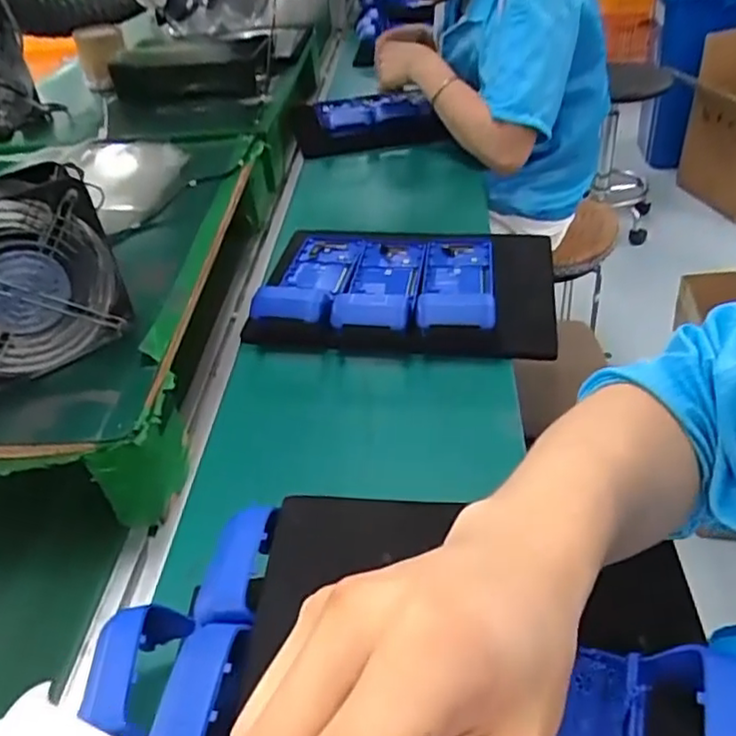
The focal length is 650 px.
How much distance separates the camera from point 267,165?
102.0cm

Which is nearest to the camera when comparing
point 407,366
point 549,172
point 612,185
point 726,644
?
point 726,644

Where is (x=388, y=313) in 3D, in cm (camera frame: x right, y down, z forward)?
(2.1, -5.7, 68.0)

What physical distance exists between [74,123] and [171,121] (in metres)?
0.170

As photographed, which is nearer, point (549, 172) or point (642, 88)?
point (549, 172)

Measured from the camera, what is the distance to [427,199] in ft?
3.541

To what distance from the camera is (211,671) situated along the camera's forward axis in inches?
14.19

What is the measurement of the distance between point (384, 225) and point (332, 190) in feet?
0.381

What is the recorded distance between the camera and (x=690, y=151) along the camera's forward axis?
2310 millimetres

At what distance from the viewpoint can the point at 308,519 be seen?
1.433ft

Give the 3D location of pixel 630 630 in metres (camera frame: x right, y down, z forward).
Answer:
(0.147, 0.147, 0.363)

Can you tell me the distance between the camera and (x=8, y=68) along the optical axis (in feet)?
3.362

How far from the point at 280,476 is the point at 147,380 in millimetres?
166

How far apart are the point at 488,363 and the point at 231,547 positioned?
1.203 ft

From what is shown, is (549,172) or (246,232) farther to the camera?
(549,172)

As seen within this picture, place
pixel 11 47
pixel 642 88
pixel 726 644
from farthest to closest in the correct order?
1. pixel 642 88
2. pixel 11 47
3. pixel 726 644

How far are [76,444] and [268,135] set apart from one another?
705 mm

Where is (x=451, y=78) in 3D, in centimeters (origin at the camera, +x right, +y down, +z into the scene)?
(12.8, -44.6, 100.3)

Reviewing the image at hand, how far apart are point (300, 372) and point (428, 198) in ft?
1.675

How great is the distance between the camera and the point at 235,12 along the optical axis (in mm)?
1626

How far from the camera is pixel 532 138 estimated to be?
1.028 metres

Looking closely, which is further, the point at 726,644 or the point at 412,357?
the point at 412,357

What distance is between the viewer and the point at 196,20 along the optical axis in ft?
4.783
